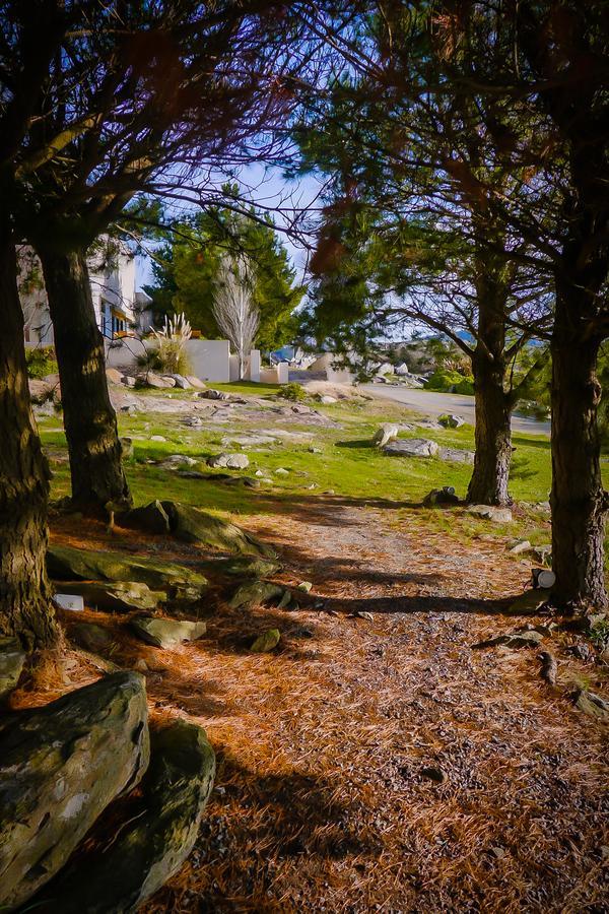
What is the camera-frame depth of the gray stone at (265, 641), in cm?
341.8
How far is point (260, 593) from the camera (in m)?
3.97
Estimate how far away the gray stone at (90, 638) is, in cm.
301.0
